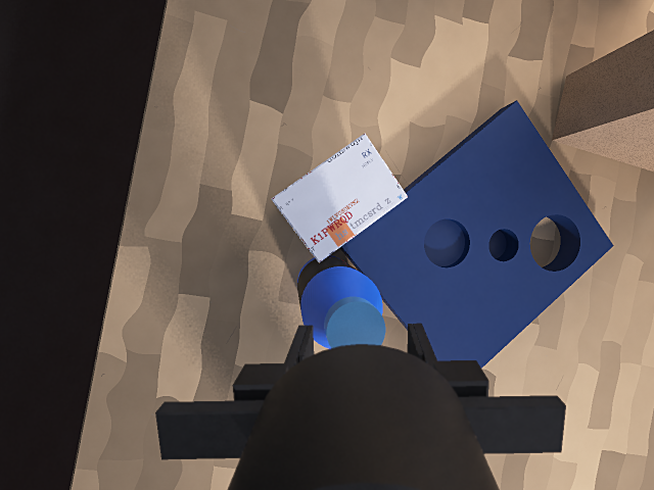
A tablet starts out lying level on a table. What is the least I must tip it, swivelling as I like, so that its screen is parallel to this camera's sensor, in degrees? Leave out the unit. 7
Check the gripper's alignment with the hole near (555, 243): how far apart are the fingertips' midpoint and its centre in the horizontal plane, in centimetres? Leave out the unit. 22
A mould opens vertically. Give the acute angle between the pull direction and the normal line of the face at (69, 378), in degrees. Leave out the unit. 90
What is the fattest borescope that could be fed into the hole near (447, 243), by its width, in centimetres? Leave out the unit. 4
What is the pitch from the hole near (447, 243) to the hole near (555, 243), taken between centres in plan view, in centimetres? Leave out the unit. 11
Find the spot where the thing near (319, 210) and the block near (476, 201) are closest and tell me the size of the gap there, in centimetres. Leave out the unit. 1
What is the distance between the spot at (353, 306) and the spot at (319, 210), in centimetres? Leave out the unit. 6
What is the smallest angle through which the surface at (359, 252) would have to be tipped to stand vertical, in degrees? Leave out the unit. 90
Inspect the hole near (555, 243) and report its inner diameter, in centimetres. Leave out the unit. 5
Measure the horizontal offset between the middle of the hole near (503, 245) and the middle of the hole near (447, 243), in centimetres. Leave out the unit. 5
